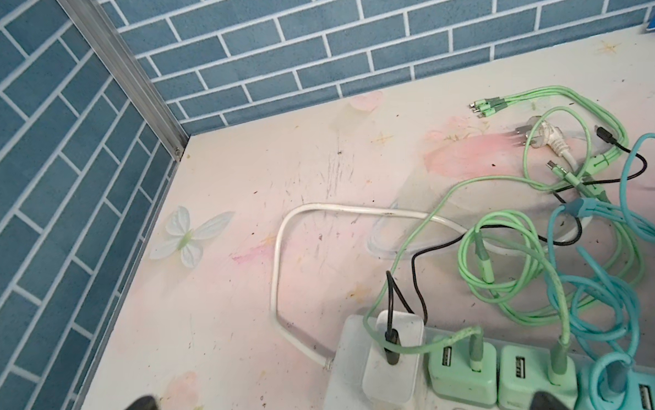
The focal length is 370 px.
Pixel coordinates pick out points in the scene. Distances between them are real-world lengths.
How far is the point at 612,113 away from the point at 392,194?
0.270 metres

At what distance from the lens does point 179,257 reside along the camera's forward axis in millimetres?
479

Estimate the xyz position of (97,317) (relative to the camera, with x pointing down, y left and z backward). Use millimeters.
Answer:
(136, 298, -496)

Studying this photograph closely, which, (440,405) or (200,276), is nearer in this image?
(440,405)

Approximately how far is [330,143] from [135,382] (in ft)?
1.150

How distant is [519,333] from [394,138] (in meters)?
0.277

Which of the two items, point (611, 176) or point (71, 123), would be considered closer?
point (611, 176)

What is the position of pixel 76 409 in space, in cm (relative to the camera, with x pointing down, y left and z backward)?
(21.9, 28.9, -44.3)

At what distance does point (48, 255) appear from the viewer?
0.445m

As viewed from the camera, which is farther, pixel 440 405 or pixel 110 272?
pixel 110 272

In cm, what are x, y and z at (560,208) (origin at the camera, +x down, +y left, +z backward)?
(0.4, -21.8, -33.8)

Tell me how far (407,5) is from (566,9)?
9.19 inches

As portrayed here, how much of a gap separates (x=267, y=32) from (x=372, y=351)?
48.3 cm

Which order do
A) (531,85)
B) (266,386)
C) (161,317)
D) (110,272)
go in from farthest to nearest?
(110,272) → (531,85) → (161,317) → (266,386)

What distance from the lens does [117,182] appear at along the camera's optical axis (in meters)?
0.563

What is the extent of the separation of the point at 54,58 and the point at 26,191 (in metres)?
0.176

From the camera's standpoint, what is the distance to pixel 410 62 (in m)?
0.591

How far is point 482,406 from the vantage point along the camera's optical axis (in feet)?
0.800

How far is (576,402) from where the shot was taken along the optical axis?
20.7 cm

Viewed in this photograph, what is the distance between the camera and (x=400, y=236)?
397mm

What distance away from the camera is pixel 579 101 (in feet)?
1.434

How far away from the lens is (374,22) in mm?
547

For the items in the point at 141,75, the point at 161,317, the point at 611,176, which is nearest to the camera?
the point at 611,176
